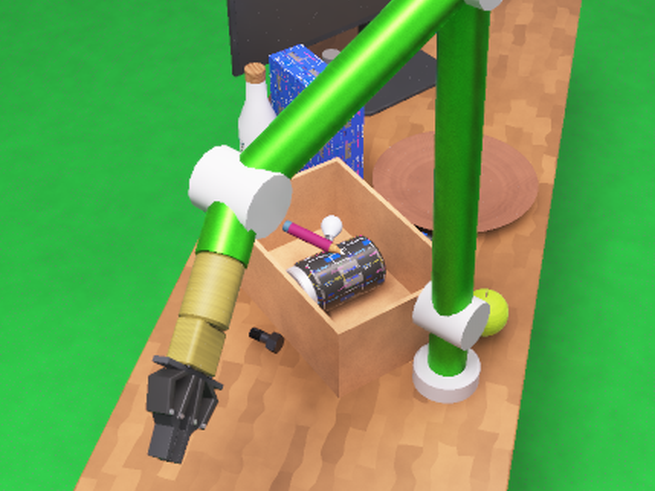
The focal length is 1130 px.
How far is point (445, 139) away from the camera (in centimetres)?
118.5

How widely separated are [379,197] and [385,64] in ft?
1.800

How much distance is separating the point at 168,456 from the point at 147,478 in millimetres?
408

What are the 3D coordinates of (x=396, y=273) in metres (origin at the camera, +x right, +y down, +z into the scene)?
(0.099, 0.041, 1.625)

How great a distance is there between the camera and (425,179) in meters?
1.803

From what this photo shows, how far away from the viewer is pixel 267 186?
3.428 ft

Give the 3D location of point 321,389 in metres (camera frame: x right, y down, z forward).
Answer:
(-0.008, 0.189, 1.480)

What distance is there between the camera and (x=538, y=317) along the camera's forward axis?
7.954 ft

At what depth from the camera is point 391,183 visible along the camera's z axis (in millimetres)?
1783

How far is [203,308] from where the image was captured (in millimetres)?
1019

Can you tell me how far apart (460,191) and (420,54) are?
0.889 meters

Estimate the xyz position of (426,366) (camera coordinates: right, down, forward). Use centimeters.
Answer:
(12.9, 15.8, 146.1)

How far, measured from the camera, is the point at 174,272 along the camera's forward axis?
2.545m

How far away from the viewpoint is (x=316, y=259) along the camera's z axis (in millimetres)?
1547

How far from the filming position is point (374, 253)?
1.565 metres
